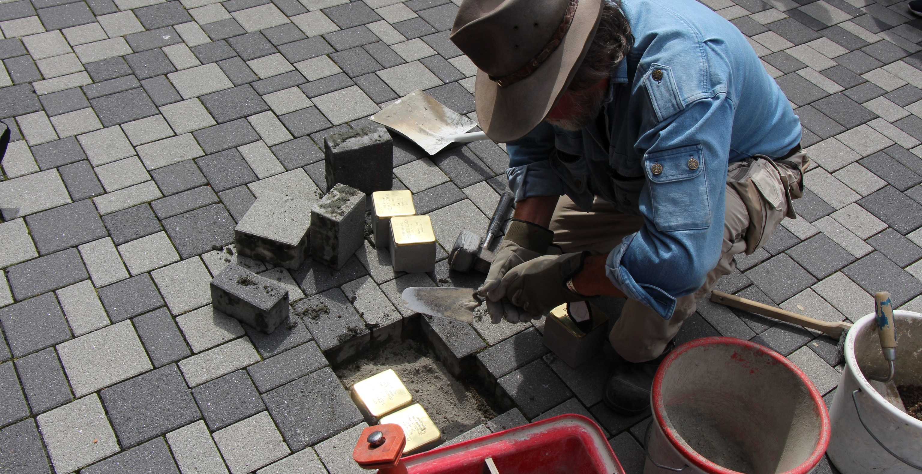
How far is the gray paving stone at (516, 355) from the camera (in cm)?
302.1
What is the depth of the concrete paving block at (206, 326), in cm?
299.8
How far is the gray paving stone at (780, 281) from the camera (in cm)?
353.7
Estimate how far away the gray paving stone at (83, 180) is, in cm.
365.4
